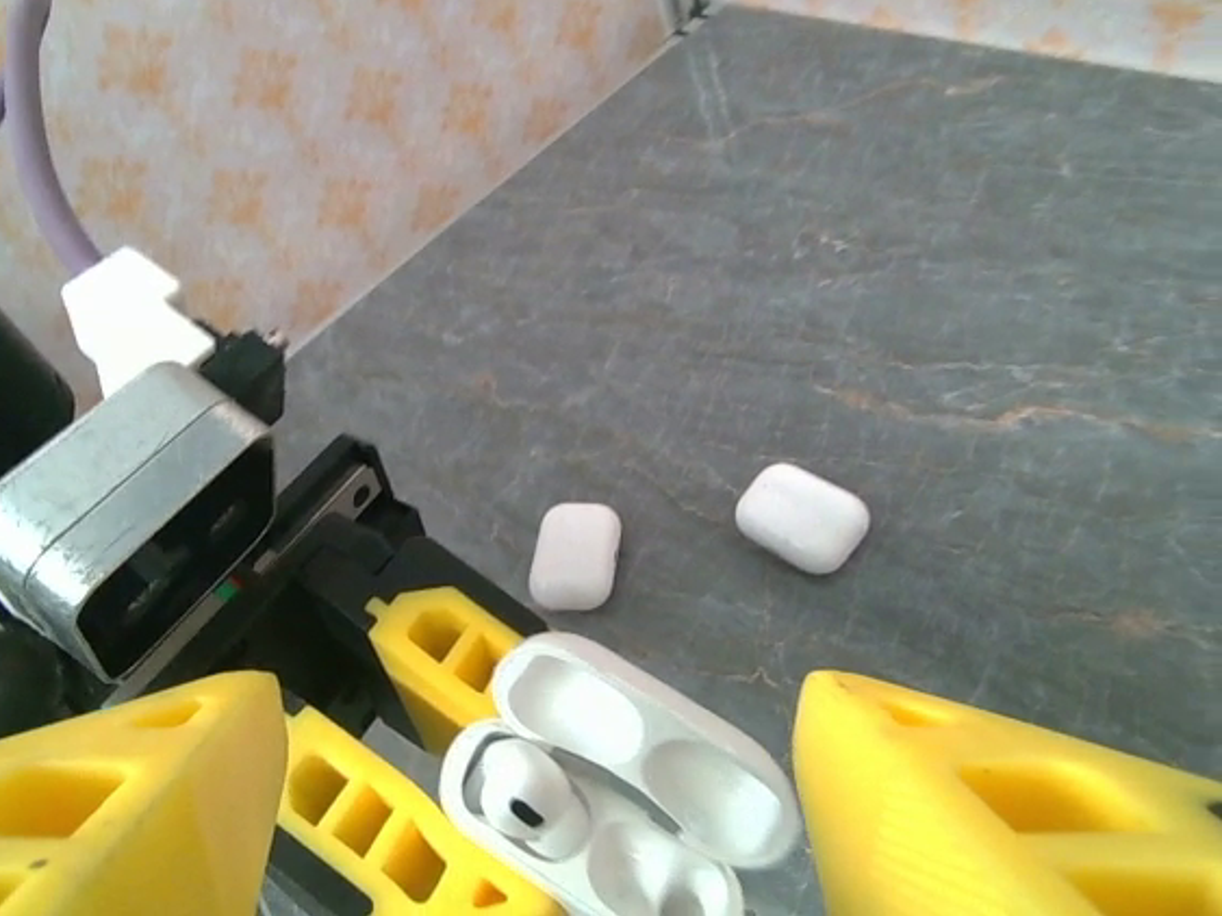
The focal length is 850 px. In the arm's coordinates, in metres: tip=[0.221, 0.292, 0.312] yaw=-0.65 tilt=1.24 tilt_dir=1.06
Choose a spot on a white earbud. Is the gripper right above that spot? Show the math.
White earbud: pixel (530, 804)
Spot straight below the gripper: (705, 886)
Error right in the picture ≈ -0.025 m
Error up in the picture ≈ 0.010 m
Picture right, in the arm's axes = (cos(yaw), sin(yaw)) = (cos(-0.65), sin(-0.65)) = (0.796, -0.605)
Picture up, in the arm's axes = (-sin(yaw), cos(yaw)) = (0.605, 0.796)
Move = error right × picture right + error up × picture up = -0.025 × (0.796, -0.605) + 0.010 × (0.605, 0.796) = (-0.014, 0.023) m
New position = tip + move = (0.221, 0.292) + (-0.014, 0.023) = (0.207, 0.315) m
Distance to move = √((-0.014)² + 0.023²) = 0.027 m
Lined up (within 0.02 m)? 0.027 ≥ 0.02, so no
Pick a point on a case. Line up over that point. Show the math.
Case: pixel (567, 695)
Spot straight below the gripper: (705, 886)
Error right in the picture ≈ -0.018 m
Error up in the picture ≈ 0.028 m
Picture right, in the arm's axes = (cos(yaw), sin(yaw)) = (cos(-0.65), sin(-0.65)) = (0.796, -0.605)
Picture up, in the arm's axes = (-sin(yaw), cos(yaw)) = (0.605, 0.796)
Move = error right × picture right + error up × picture up = -0.018 × (0.796, -0.605) + 0.028 × (0.605, 0.796) = (0.003, 0.033) m
New position = tip + move = (0.221, 0.292) + (0.003, 0.033) = (0.224, 0.325) m
Distance to move = √(0.003² + 0.033²) = 0.033 m
Lined up already (within 0.02 m)? 0.033 ≥ 0.02, so no
